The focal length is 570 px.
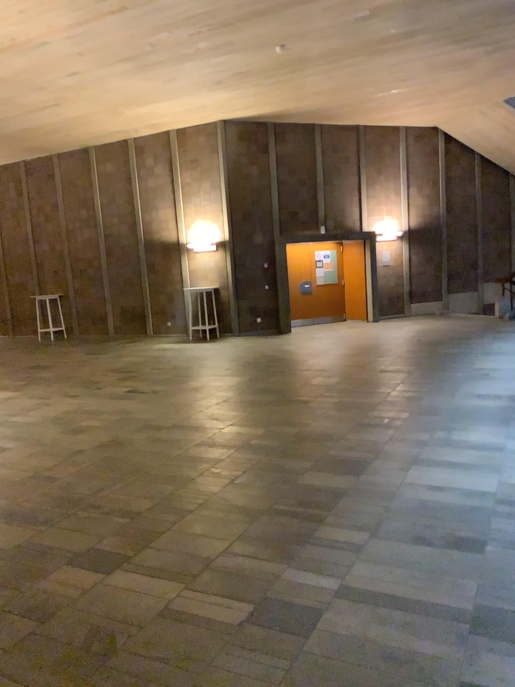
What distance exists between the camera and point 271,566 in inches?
115

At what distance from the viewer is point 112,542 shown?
3.30 metres

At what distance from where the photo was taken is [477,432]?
4.83 metres

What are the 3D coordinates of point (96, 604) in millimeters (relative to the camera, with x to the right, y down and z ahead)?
(-758, 1270, 2697)

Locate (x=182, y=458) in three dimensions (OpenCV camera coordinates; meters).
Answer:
(-0.61, 1.01, 4.70)

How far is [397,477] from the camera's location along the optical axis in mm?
3977

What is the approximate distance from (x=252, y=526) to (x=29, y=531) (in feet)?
4.52

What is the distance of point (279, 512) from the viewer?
356cm

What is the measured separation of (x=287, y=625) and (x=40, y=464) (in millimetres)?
3047

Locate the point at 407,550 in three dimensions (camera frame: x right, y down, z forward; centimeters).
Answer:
(79, 112, 298)

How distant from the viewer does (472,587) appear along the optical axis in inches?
103

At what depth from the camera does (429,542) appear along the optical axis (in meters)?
3.05

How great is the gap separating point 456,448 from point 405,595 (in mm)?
2108

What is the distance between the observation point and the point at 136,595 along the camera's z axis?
2.74 metres

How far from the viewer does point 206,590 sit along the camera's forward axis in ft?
9.02
